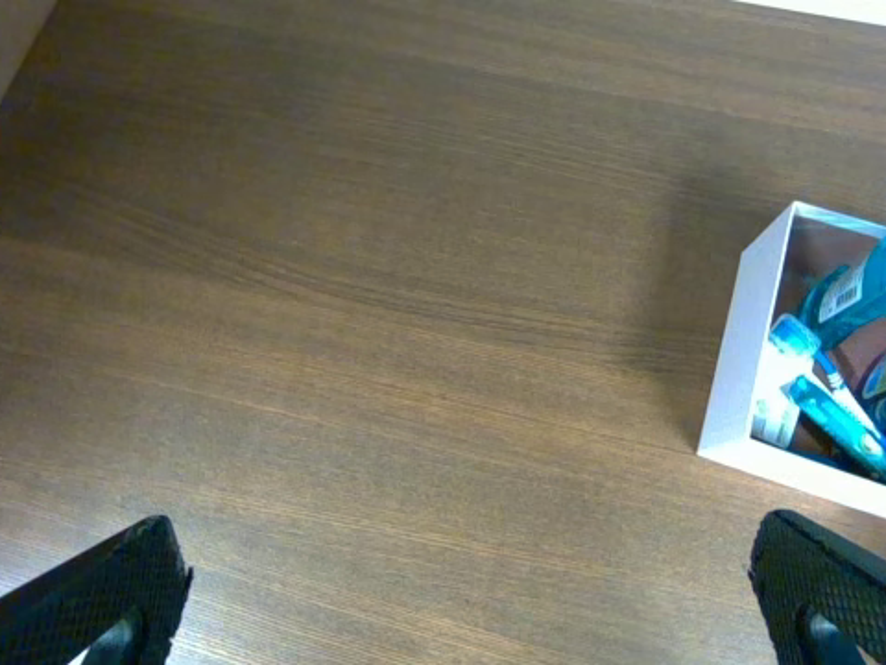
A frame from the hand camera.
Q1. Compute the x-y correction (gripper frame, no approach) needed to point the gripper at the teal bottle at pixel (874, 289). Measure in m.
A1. Move the gripper 0.271 m to the right and 0.080 m down.

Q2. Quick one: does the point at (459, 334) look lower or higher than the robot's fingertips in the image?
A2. The point at (459, 334) is higher in the image.

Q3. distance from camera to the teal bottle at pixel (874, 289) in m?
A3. Close to 0.408 m.

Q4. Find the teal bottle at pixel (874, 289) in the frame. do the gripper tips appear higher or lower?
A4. The gripper tips are lower in the frame.

